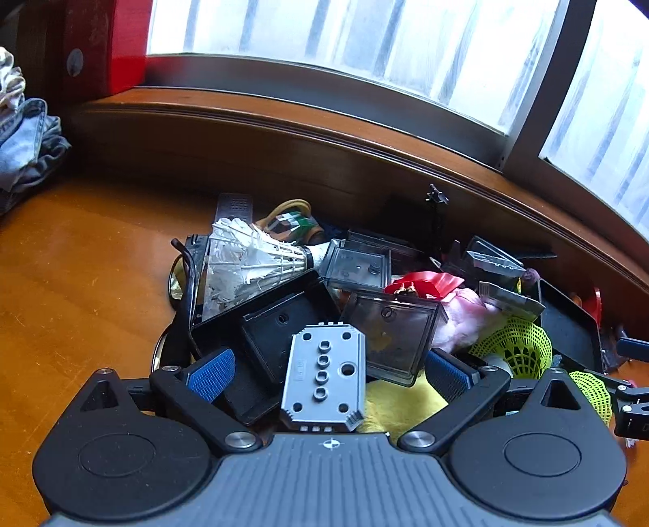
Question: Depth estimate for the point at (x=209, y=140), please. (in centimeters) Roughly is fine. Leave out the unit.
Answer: 27

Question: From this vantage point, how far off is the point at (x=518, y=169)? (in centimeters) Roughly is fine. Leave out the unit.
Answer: 33

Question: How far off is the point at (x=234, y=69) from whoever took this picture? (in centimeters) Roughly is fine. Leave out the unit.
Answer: 33

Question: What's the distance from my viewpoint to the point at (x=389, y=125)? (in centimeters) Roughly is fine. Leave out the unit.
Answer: 36

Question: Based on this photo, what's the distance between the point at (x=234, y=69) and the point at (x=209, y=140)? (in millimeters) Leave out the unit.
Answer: 163

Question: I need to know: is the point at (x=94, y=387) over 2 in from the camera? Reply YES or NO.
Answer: YES.

